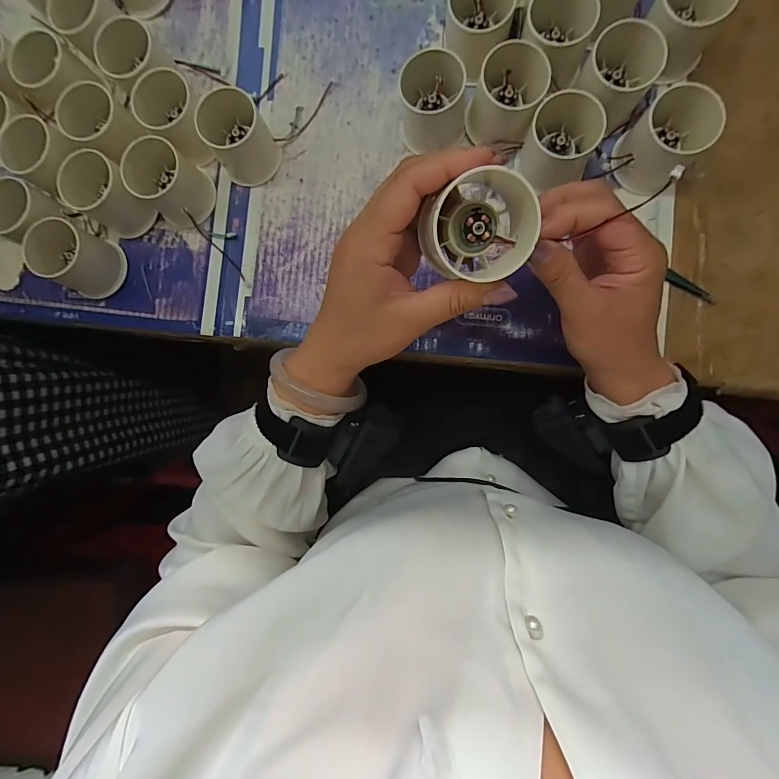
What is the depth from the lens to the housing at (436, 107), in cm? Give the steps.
Opposite edges: (430, 48), (430, 151)
Physical size across the line of sight ≈ 8.5 cm
Apparent size = 151 - 48 = 103 px
Focal length ≈ 390 px
Distance = focal length × physical size / apparent size = 390 × 8.5 / 103 = 32.2 cm
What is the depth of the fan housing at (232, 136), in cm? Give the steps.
Opposite edges: (210, 91), (264, 184)
Physical size across the line of sight ≈ 9.2 cm
Apparent size = √((264 - 210)² + (184 - 91)²) = 108 px
Distance = focal length × physical size / apparent size = 390 × 9.2 / 108 = 33.2 cm
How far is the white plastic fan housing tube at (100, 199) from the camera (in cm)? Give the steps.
Opposite edges: (60, 165), (154, 223)
Physical size across the line of sight ≈ 9.7 cm
Apparent size = √((154 - 60)² + (223 - 165)²) = 110 px
Distance = focal length × physical size / apparent size = 390 × 9.7 / 110 = 34.4 cm
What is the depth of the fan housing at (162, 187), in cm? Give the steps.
Opposite edges: (126, 147), (209, 217)
Physical size across the line of sight ≈ 9.3 cm
Apparent size = √((209 - 126)² + (217 - 147)²) = 109 px
Distance = focal length × physical size / apparent size = 390 × 9.3 / 109 = 33.3 cm
